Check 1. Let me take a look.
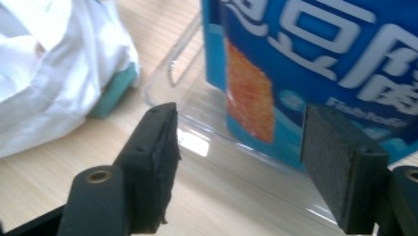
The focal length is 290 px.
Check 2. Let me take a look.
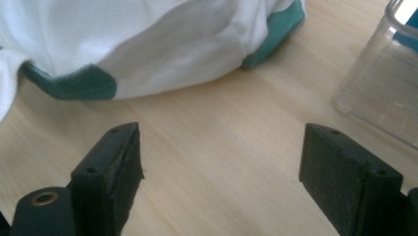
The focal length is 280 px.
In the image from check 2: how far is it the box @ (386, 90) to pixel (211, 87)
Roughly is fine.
12 cm
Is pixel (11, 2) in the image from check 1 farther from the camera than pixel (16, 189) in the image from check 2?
yes
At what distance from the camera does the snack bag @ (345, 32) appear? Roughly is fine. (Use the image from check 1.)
12 cm
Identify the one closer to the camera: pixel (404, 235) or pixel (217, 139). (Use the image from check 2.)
pixel (404, 235)
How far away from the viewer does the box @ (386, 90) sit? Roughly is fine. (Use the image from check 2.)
20 cm
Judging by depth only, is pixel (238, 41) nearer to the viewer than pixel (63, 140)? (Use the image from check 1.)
yes
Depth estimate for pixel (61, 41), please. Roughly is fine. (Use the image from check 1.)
22 cm
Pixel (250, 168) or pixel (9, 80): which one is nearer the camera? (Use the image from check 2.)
pixel (9, 80)
